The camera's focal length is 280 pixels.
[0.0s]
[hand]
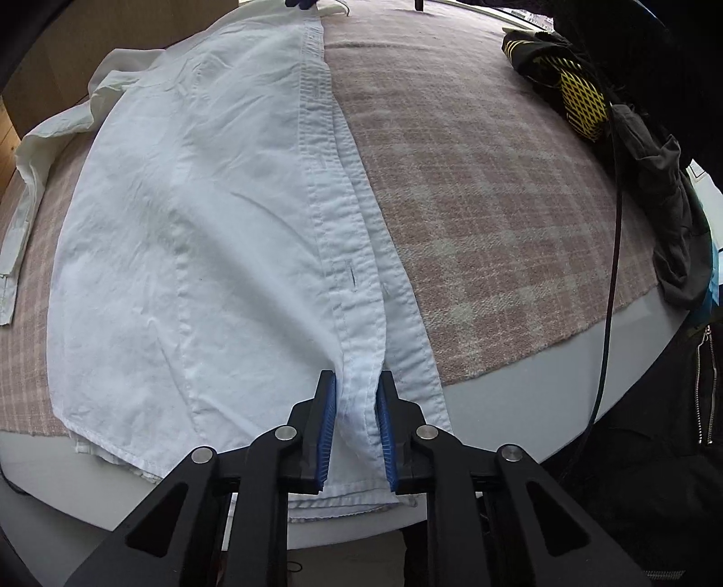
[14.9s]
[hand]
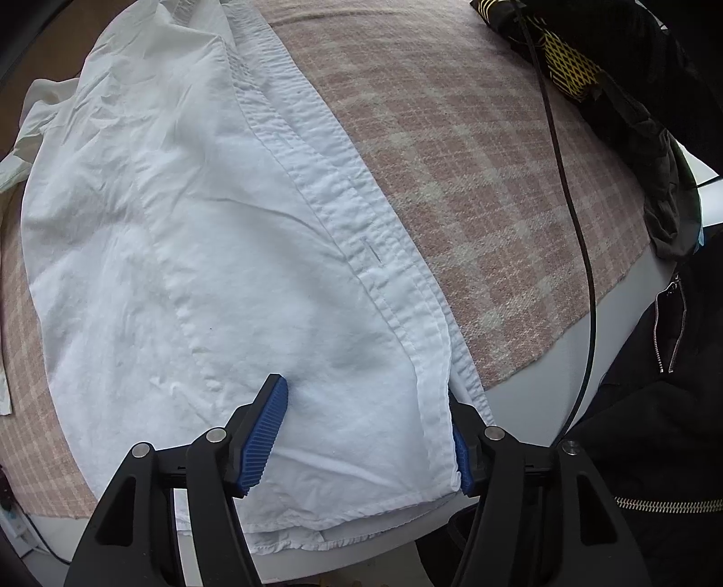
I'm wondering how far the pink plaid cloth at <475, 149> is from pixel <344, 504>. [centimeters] ~21.9 centimeters
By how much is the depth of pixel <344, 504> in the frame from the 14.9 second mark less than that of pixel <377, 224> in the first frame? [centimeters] 3.6 centimeters
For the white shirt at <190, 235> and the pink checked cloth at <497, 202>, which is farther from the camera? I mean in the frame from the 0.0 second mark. the pink checked cloth
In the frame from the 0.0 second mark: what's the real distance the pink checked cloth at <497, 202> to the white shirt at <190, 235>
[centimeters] ~19.6 centimeters
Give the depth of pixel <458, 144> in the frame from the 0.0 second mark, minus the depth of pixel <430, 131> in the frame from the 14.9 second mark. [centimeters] 2.9 centimeters
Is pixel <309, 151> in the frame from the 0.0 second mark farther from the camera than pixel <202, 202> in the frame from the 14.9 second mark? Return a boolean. true
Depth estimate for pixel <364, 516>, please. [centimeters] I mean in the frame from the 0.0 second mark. ~11.5 centimeters
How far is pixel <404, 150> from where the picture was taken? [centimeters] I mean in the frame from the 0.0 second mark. ~16.5 centimeters
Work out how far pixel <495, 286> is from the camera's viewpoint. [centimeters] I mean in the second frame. ~13.8 centimeters
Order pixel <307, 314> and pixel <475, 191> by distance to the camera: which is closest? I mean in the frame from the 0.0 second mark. pixel <307, 314>
